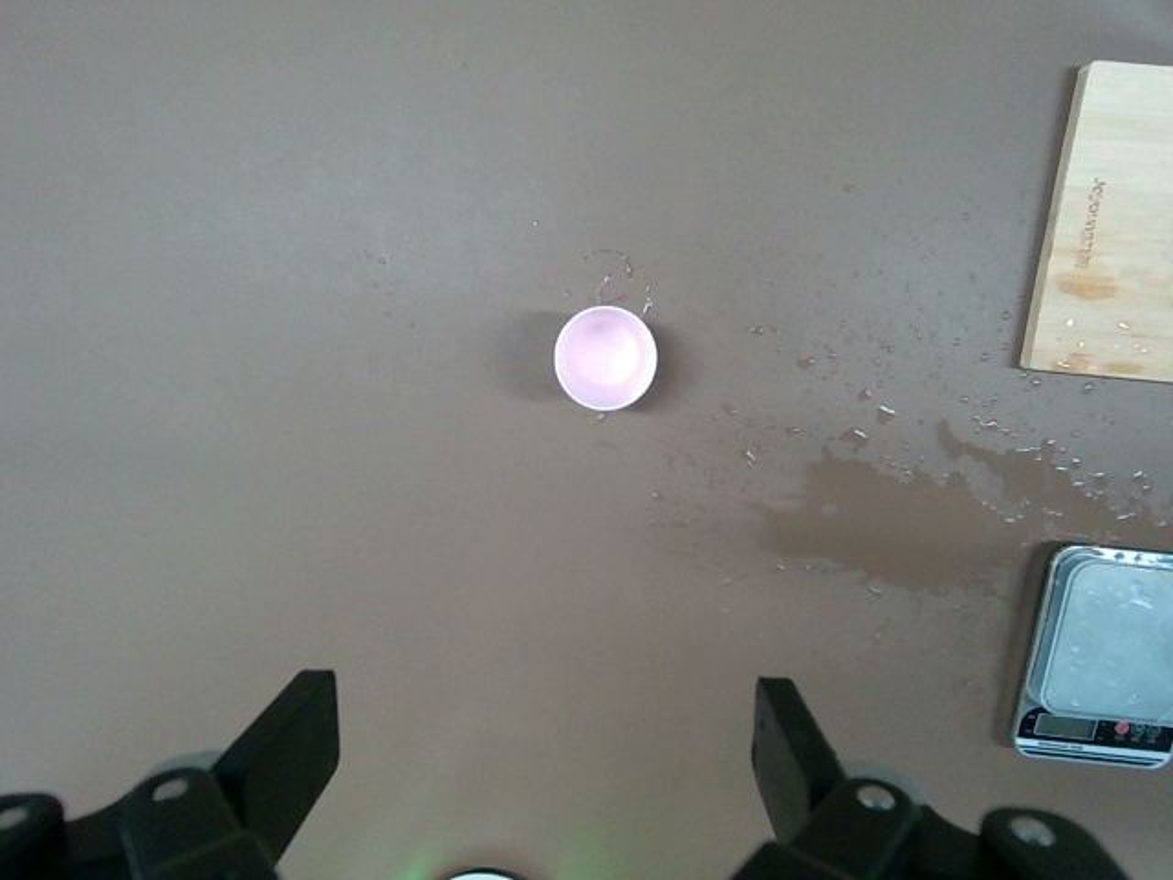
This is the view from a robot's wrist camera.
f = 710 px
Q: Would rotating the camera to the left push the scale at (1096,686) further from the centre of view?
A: yes
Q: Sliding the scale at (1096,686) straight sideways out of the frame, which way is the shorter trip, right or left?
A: right
